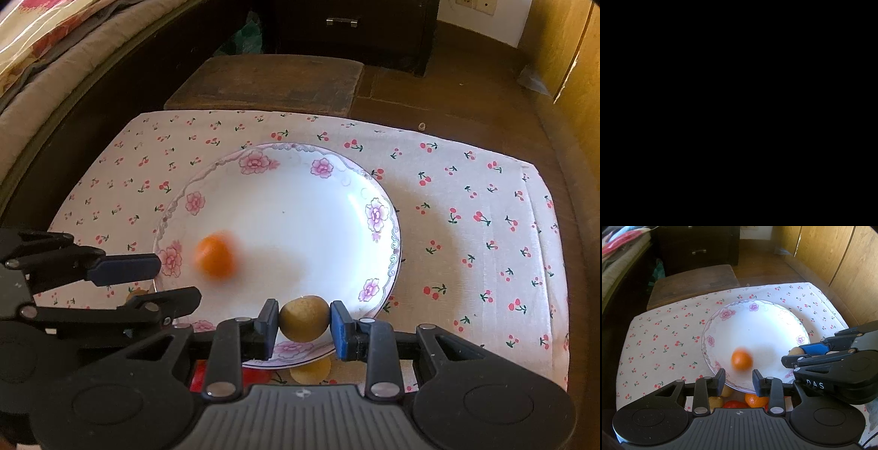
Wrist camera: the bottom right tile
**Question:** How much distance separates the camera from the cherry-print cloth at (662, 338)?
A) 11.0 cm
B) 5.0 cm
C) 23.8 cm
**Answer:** C) 23.8 cm

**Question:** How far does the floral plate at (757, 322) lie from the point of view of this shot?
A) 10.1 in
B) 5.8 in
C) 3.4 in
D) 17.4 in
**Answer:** A) 10.1 in

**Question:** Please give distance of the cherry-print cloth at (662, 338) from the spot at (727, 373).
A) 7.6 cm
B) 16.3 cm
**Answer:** B) 16.3 cm

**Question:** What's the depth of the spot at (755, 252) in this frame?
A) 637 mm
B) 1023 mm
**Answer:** B) 1023 mm

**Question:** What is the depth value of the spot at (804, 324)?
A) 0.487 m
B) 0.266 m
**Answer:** B) 0.266 m

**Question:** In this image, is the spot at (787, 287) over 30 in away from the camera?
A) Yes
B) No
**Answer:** B) No

